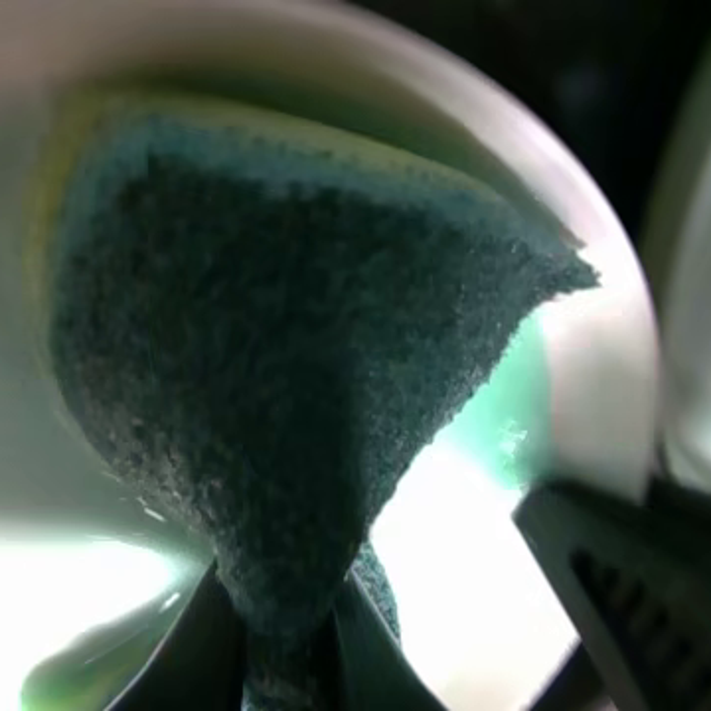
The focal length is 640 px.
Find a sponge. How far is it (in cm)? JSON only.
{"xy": [289, 279], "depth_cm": 8.2}
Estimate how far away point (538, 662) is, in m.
0.150
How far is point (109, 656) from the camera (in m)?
0.117
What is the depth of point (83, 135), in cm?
7.8
